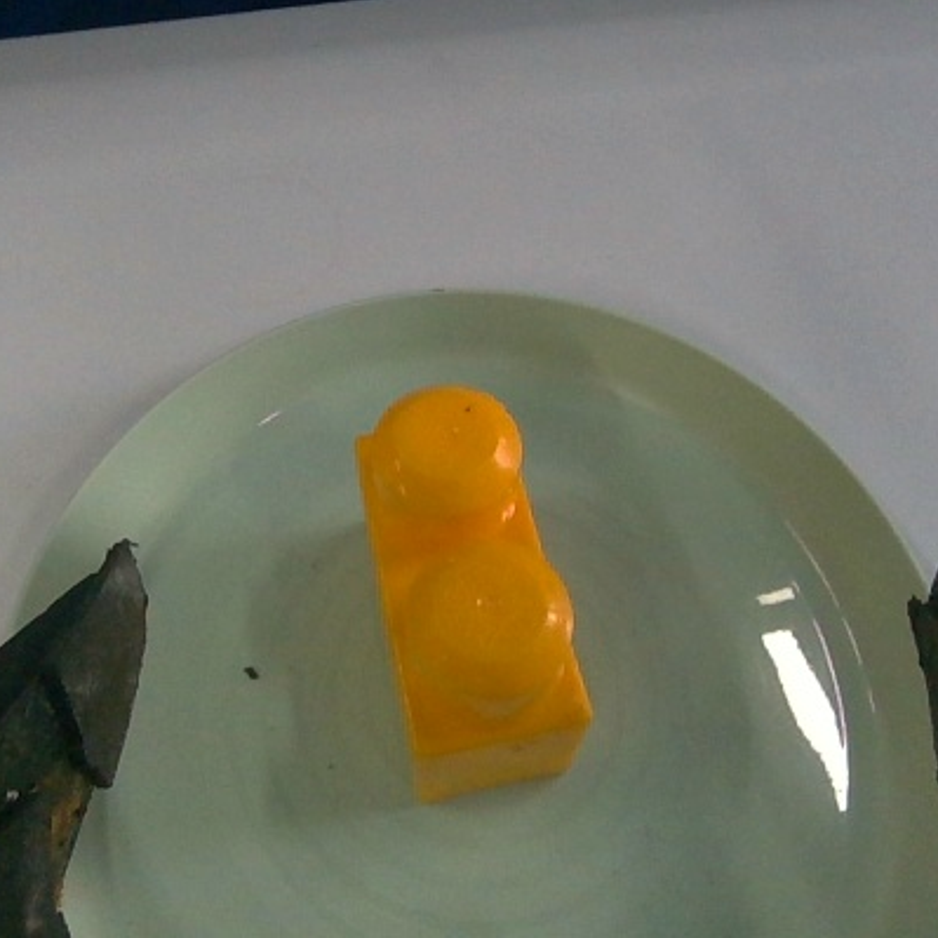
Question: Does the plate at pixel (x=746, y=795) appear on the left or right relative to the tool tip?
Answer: Going by the photo, right.

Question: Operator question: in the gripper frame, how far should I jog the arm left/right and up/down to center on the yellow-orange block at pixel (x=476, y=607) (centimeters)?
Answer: The gripper should go 0.3 cm left and 3.3 cm down.

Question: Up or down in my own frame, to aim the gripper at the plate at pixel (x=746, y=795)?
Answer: In gripper coordinates, pointing straight at the plate at pixel (x=746, y=795) requires the gripper to move down.

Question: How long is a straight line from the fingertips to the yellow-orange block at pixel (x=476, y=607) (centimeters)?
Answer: Roughly 4.9 cm.

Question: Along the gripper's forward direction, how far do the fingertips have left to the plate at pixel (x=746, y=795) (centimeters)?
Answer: Around 4.2 cm to go.

